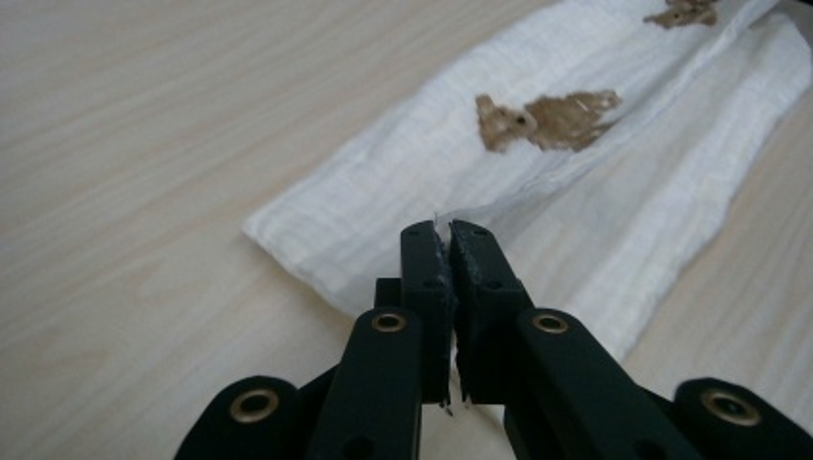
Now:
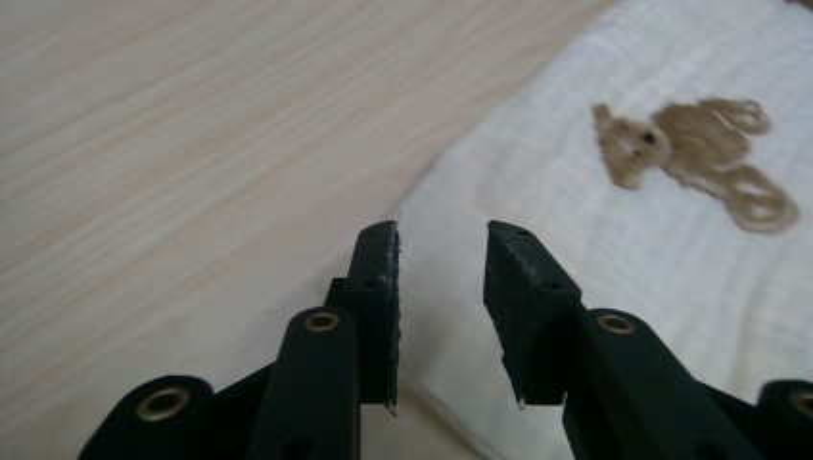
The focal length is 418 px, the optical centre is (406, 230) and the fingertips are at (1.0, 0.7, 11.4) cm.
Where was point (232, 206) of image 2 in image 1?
[201, 182]
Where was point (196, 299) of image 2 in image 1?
[165, 251]
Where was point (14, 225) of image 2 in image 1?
[16, 197]
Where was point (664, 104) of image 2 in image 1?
[538, 97]
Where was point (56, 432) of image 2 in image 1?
[42, 348]
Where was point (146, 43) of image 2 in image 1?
[140, 61]
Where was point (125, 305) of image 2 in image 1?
[107, 255]
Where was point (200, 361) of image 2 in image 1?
[165, 296]
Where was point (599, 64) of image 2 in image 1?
[482, 66]
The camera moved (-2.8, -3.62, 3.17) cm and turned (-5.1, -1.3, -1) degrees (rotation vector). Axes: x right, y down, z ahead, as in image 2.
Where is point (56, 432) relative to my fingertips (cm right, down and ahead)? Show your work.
Same point in image 1: (42, 348)
Lens distortion: small
With the camera's turn undone = (42, 348) rotated by (5.1, 1.3, 1) degrees = (64, 301)
Disparity in y = 301 - 432 = -131 px
Pixels from centre = 301 - 230 = 71 px
Depth = (focal length * move down - pixels from centre * move ahead) / disparity = (418 * (-3.62) - 71 * 3.17) / (-131) = (-1513.16 - 225.07) / (-131) = -1738.23 / (-131) = 13.3 cm
Right of the camera ≈ -11.3 cm
Down from the camera ≈ 6.5 cm
From the fingertips = (right, down, depth) - fingertips = (-11.3, 6.5, 13.3) - (1.0, 0.7, 11.4) = (-12.3, 5.8, 1.9) cm
Would the fingertips close on that exact spot? no
